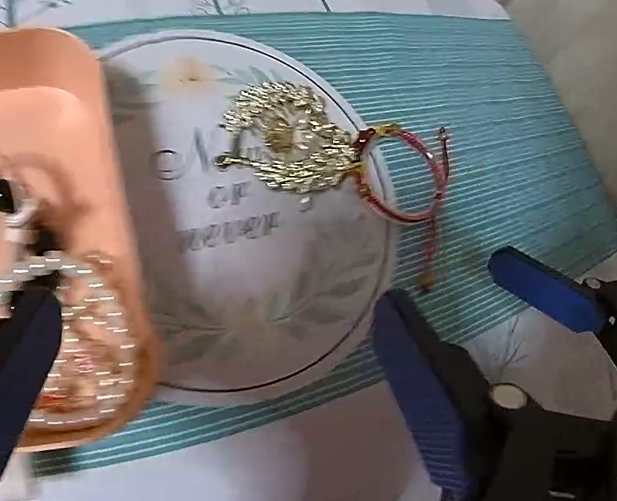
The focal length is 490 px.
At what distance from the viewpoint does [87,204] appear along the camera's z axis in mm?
209

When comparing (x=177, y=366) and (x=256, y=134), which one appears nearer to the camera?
(x=177, y=366)

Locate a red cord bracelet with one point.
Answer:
[404,170]

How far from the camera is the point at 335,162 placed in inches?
10.48

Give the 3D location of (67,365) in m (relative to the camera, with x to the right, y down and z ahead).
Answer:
(-0.098, 0.052, 0.185)

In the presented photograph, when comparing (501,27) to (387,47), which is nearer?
(387,47)

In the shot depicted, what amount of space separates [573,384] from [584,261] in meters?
0.095

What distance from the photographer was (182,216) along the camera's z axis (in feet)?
0.749

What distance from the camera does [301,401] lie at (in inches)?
8.86

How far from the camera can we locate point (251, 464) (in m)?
0.207

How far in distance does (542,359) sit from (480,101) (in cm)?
19.0

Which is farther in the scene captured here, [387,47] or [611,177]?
[611,177]

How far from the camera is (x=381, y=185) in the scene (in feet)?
0.918

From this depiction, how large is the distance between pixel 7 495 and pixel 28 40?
0.205 m

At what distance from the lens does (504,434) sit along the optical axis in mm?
77

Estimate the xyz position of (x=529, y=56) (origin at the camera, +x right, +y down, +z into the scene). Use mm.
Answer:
(213, -167, 396)

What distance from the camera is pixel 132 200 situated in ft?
0.723

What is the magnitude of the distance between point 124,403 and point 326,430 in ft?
0.348
